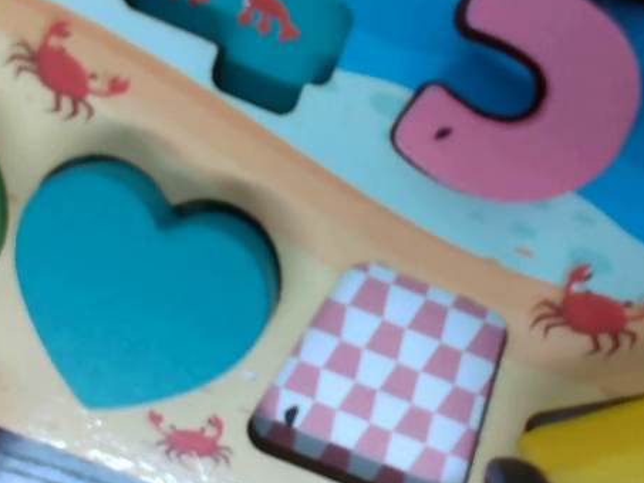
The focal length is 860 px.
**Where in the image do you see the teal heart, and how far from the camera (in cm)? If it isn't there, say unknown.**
141,277, 9 centimetres

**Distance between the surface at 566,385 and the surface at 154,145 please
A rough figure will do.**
~5 centimetres.

